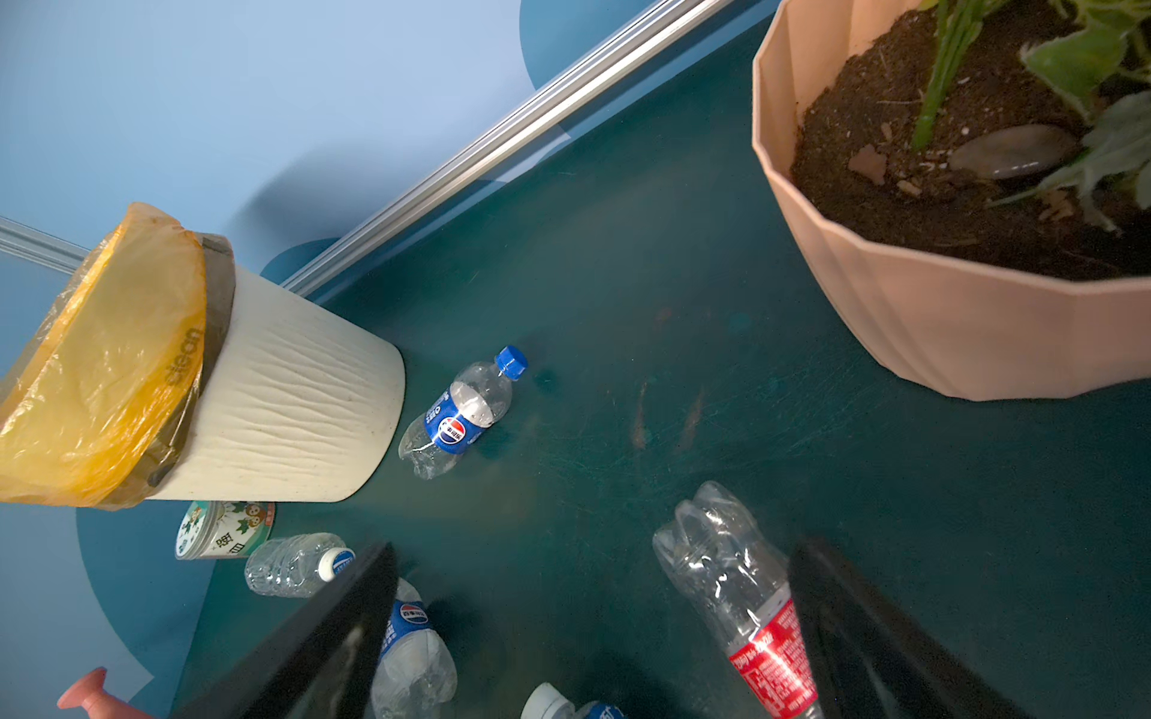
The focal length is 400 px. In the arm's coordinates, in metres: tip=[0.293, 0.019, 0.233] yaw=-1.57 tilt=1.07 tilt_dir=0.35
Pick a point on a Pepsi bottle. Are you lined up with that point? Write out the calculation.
Pepsi bottle: at (463, 414)
Where the gripper would land if lowered vertically: (748, 577)
Offset right in the picture ≈ -0.242 m
Offset up in the picture ≈ 0.130 m
Picture right, in the arm's axes = (cos(yaw), sin(yaw)) = (cos(-1.57), sin(-1.57)) = (0.001, -1.000)
Picture up, in the arm's axes = (-sin(yaw), cos(yaw)) = (1.000, 0.001)
Move = offset right * picture right + offset up * picture up = -0.242 * (0.001, -1.000) + 0.130 * (1.000, 0.001) = (0.130, 0.242) m
New position = tip + move = (0.293, 0.019) + (0.130, 0.242) = (0.423, 0.261) m
Length of the move = sqrt(0.130^2 + 0.242^2) = 0.275 m
Lined up (within 0.02 m)? 0.275 >= 0.02, so no
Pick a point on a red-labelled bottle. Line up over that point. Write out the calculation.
Red-labelled bottle: at (741, 598)
Where the gripper would land if lowered vertically: (748, 577)
Offset right in the picture ≈ -0.005 m
Offset up in the picture ≈ -0.009 m
Picture right, in the arm's axes = (cos(yaw), sin(yaw)) = (cos(-1.57), sin(-1.57)) = (0.001, -1.000)
Picture up, in the arm's axes = (-sin(yaw), cos(yaw)) = (1.000, 0.001)
Move = offset right * picture right + offset up * picture up = -0.005 * (0.001, -1.000) + (-0.009) * (1.000, 0.001) = (-0.009, 0.005) m
New position = tip + move = (0.293, 0.019) + (-0.009, 0.005) = (0.284, 0.024) m
Length of the move = sqrt((-0.009)^2 + 0.005^2) = 0.010 m
Lined up before the move (within 0.02 m)? 0.010 < 0.02, so yes
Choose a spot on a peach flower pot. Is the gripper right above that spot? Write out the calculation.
Peach flower pot: at (934, 324)
Where the gripper would land if lowered vertically: (748, 577)
Offset right in the picture ≈ 0.097 m
Offset up in the picture ≈ 0.078 m
Picture right, in the arm's axes = (cos(yaw), sin(yaw)) = (cos(-1.57), sin(-1.57)) = (0.001, -1.000)
Picture up, in the arm's axes = (-sin(yaw), cos(yaw)) = (1.000, 0.001)
Move = offset right * picture right + offset up * picture up = 0.097 * (0.001, -1.000) + 0.078 * (1.000, 0.001) = (0.078, -0.097) m
New position = tip + move = (0.293, 0.019) + (0.078, -0.097) = (0.371, -0.078) m
Length of the move = sqrt(0.078^2 + (-0.097)^2) = 0.124 m
Lined up (within 0.02 m)? 0.124 >= 0.02, so no
